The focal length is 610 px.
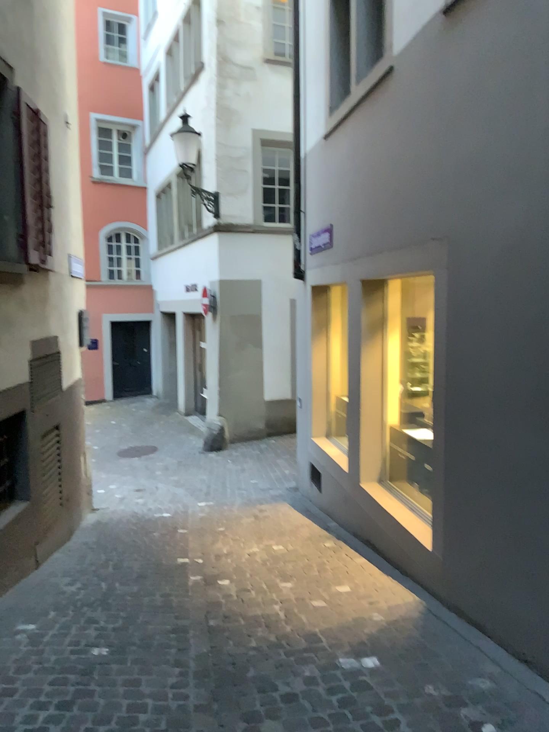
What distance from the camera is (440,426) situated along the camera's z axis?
11.5ft

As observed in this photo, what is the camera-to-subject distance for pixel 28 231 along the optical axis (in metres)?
4.41

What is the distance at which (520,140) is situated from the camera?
2701mm

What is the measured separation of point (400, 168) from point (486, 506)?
2268mm

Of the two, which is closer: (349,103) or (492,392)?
(492,392)

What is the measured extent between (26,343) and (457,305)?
2903 mm

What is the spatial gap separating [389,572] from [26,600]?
93.5 inches

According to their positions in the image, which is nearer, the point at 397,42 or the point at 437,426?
the point at 437,426

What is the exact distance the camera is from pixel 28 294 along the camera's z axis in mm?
4273

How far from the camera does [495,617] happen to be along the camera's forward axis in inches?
119

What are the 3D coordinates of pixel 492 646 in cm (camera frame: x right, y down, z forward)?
(108, 143, 302)

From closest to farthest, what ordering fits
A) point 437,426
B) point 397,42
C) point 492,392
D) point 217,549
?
point 492,392 → point 437,426 → point 397,42 → point 217,549

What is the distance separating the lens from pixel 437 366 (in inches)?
138

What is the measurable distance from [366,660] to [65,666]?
143 cm

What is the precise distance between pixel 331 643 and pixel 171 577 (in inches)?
59.1

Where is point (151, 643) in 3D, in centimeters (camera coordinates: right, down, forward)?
(-64, 150, 321)

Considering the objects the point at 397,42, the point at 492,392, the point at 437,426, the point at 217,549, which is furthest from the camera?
the point at 217,549

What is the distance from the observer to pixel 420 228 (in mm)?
3795

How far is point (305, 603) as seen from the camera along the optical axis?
374 centimetres

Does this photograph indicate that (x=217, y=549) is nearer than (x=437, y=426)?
No

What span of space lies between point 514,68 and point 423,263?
136 cm

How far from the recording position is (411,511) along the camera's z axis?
14.3 ft

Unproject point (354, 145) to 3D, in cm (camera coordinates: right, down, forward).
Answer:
(65, -170, 489)
